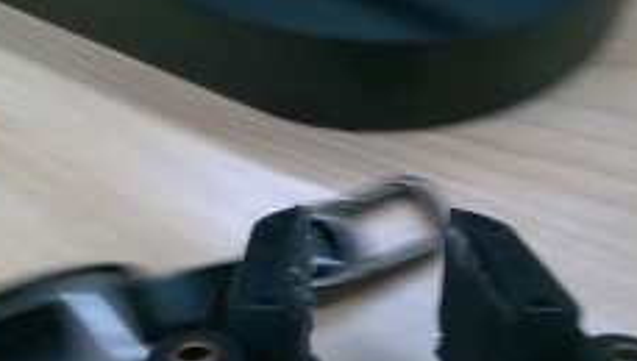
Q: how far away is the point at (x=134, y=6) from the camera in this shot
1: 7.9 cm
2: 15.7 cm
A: 2
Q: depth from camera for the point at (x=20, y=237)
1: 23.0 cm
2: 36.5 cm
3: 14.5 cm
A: 3
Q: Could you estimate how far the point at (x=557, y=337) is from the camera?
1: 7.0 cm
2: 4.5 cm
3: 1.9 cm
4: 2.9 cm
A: 1
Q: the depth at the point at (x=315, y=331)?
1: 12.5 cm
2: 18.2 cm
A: 1
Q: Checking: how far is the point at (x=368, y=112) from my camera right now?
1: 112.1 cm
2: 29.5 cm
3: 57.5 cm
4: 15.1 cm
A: 4
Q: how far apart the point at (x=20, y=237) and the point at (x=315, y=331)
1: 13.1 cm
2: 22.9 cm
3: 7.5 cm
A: 3
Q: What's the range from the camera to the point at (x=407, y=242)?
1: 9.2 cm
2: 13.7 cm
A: 2
